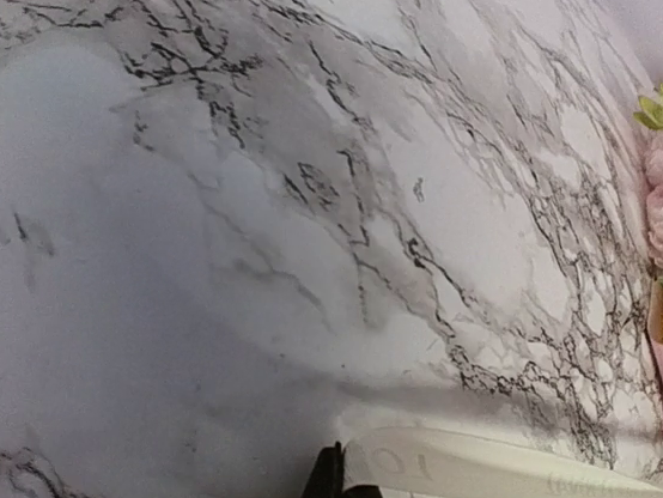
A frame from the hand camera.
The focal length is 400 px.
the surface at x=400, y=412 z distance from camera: 4.2 inches
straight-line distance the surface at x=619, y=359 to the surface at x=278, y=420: 7.6 inches
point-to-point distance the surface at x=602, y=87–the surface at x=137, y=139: 11.8 inches
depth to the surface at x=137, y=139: 3.4 inches
